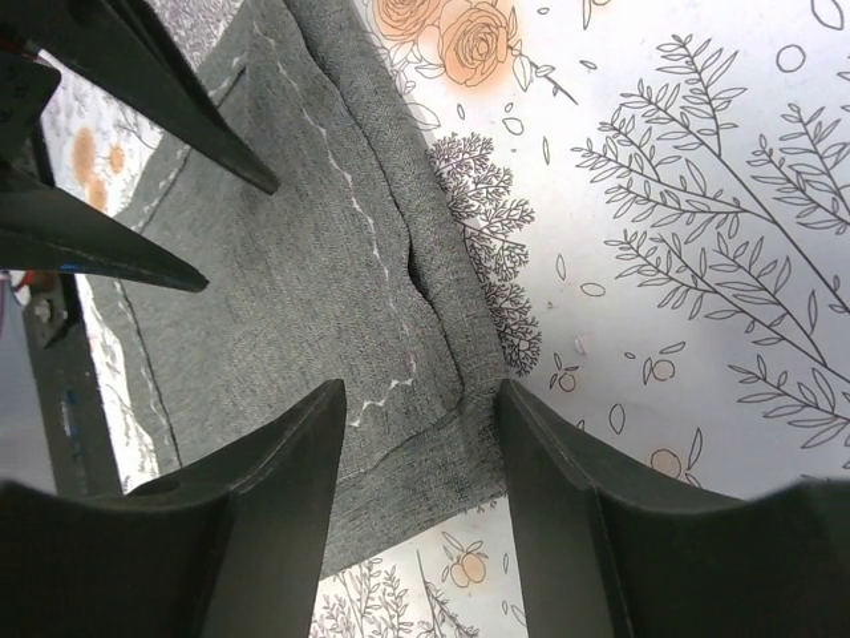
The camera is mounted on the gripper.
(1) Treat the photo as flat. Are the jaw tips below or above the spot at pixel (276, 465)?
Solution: above
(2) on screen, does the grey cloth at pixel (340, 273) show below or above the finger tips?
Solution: above
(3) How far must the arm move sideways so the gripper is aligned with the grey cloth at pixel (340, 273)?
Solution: 34 mm left
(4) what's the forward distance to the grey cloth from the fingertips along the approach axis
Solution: 75 mm
